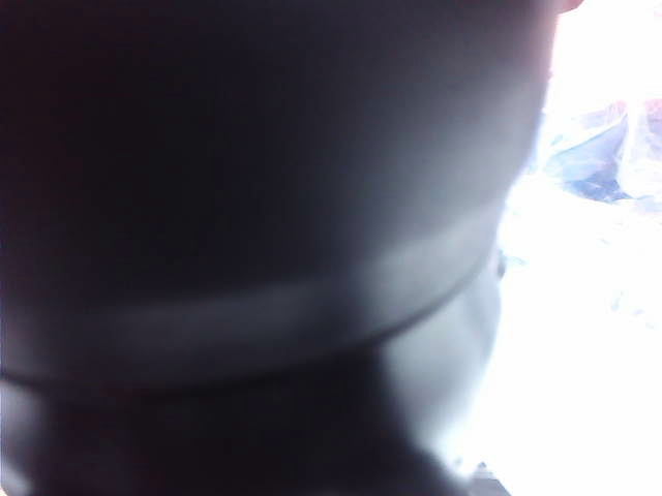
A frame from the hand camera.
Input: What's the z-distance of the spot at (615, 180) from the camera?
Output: The spot at (615, 180) has a depth from the camera of 22.3 cm.
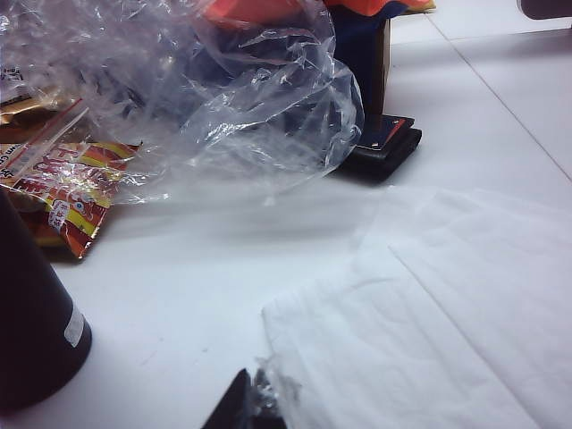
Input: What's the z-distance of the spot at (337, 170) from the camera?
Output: The spot at (337, 170) has a depth from the camera of 38.3 cm.
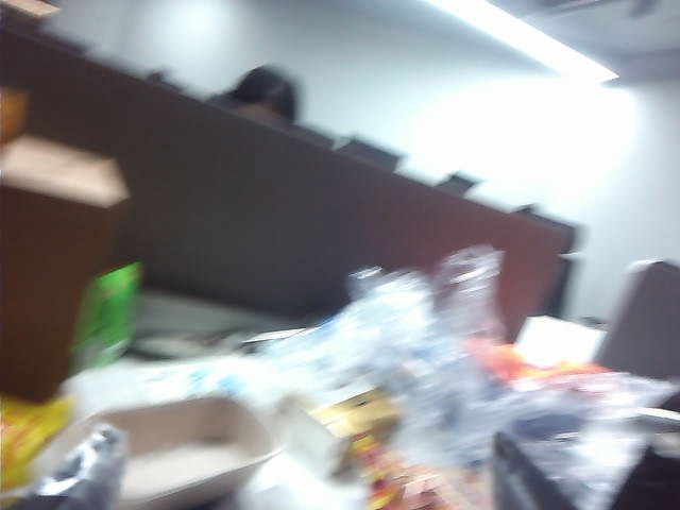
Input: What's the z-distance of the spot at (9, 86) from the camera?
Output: The spot at (9, 86) has a depth from the camera of 58.7 cm.
